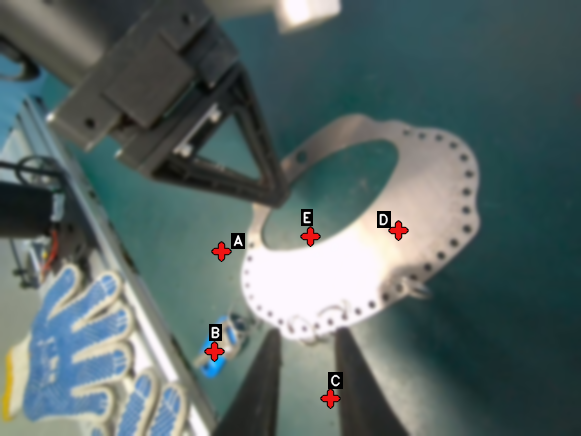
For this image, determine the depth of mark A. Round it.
about 8 inches
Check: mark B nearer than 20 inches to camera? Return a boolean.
true
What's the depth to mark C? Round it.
about 6 inches
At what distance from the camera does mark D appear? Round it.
about 6 inches
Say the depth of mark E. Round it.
about 7 inches
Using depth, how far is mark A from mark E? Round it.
about 3 inches
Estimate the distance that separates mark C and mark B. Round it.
about 4 inches
